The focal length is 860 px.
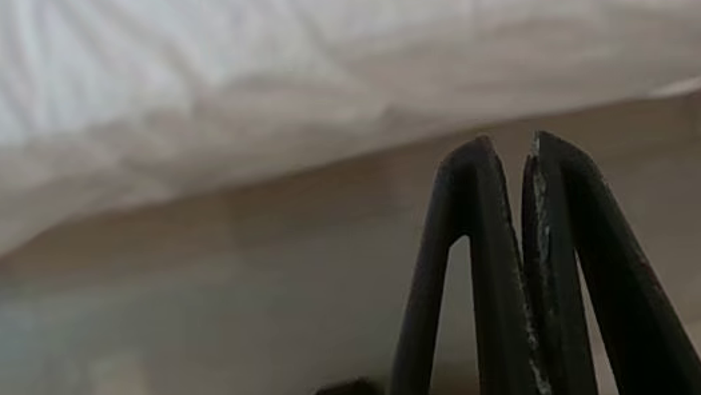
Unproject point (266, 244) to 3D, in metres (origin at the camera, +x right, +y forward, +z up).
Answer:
(-0.105, 1.136, -0.060)

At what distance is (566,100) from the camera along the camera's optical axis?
0.587m

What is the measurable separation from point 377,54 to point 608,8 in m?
0.132

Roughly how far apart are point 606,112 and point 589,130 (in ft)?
0.095

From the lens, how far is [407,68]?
0.510m

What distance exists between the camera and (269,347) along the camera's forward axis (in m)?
1.152

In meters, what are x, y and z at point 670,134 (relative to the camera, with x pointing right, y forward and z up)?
(0.376, 0.975, 0.075)

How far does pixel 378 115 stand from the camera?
1.850ft

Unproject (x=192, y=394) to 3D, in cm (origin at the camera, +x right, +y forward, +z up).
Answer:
(-20.8, 119.4, -26.4)

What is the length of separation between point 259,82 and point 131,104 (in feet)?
0.268

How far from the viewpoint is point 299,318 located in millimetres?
1133

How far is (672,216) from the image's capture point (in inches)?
38.65

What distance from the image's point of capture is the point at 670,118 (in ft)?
3.198

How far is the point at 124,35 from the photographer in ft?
1.721

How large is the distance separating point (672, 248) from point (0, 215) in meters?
0.710

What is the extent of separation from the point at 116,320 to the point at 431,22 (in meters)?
0.861

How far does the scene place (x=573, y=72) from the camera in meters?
0.534
